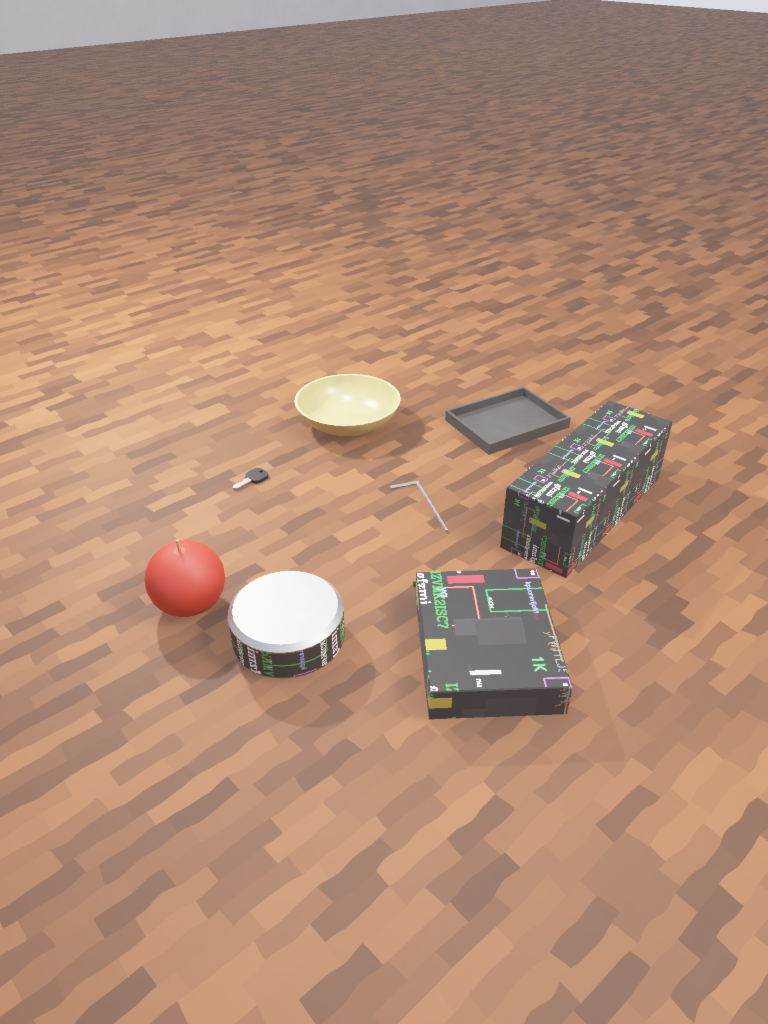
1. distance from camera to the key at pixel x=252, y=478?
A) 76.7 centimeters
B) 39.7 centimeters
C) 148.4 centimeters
A
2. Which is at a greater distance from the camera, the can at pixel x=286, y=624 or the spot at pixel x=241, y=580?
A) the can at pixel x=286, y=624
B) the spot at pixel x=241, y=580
B
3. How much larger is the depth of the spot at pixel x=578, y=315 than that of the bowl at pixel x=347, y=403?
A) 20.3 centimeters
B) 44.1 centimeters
A
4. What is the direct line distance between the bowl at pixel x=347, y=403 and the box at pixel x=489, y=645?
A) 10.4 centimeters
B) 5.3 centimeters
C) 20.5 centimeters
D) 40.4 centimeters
D
